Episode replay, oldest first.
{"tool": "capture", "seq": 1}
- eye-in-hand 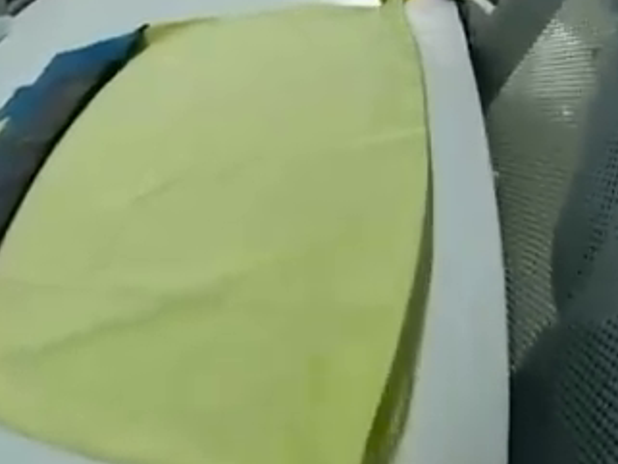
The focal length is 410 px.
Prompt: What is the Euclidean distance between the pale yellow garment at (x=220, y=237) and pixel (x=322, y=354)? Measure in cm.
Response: 7.3

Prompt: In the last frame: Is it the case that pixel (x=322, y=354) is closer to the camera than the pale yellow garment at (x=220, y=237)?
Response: yes

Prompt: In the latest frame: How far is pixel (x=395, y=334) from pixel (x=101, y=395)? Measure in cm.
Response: 12.1

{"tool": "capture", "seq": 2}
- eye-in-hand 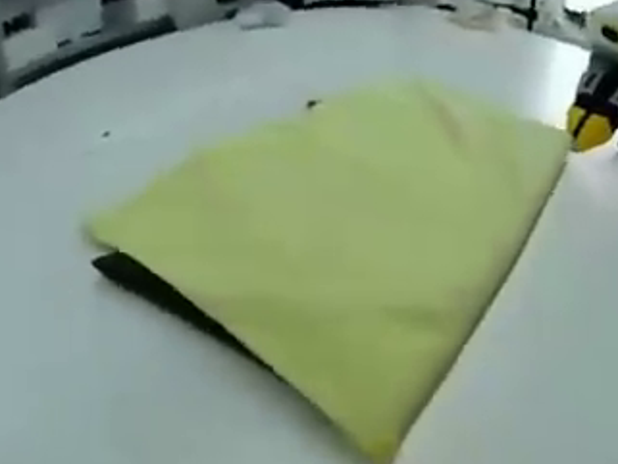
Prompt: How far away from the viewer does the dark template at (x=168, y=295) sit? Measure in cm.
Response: 18.0

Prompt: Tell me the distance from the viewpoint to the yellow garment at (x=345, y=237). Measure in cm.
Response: 20.9

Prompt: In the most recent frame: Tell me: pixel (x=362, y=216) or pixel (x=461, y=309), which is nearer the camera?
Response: pixel (x=461, y=309)

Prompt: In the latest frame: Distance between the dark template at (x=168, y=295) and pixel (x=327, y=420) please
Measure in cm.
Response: 9.4

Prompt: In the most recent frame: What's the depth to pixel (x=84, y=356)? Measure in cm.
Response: 15.3

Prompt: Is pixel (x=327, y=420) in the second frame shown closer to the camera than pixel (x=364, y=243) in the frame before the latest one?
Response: yes

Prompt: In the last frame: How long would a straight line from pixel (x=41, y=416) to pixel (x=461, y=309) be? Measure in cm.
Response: 18.7

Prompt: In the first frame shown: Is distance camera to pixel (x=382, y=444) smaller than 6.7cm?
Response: no

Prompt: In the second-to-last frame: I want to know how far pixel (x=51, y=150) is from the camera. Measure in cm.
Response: 26.2

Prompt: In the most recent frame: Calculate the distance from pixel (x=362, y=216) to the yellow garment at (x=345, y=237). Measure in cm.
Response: 2.2

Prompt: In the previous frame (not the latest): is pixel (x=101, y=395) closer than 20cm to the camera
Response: yes

